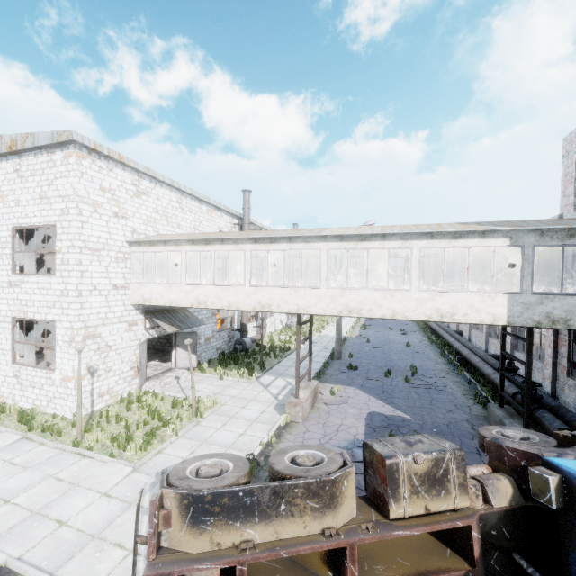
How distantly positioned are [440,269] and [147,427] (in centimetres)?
4087

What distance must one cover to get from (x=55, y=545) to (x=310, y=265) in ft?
152

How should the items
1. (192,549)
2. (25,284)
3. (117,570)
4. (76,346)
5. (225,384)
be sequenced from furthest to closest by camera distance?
(225,384)
(25,284)
(76,346)
(117,570)
(192,549)

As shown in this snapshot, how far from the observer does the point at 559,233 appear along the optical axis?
8688mm

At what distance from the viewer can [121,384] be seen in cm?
1370

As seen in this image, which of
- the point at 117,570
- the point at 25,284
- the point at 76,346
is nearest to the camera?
the point at 117,570

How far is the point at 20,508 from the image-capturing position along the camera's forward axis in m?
7.12

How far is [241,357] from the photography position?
20.9 m

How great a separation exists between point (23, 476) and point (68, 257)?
752 cm

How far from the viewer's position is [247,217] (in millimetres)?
23031

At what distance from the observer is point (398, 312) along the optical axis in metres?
10.1

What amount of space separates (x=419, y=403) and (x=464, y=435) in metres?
2.88

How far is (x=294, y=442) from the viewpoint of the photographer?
10297mm

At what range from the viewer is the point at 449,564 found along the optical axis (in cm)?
423

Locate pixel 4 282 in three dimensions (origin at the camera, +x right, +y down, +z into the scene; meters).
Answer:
(-12.66, -0.26, 12.88)

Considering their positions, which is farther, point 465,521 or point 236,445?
point 236,445

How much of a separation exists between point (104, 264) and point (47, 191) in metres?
3.60

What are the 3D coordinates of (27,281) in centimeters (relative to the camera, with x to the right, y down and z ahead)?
(-1122, -29, 1241)

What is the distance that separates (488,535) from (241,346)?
19484mm

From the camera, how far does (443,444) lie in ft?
15.8

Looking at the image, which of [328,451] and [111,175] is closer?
[328,451]

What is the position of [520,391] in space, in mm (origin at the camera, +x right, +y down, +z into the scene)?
(9353, 4179, 11578)

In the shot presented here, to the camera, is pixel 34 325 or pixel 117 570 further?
pixel 34 325
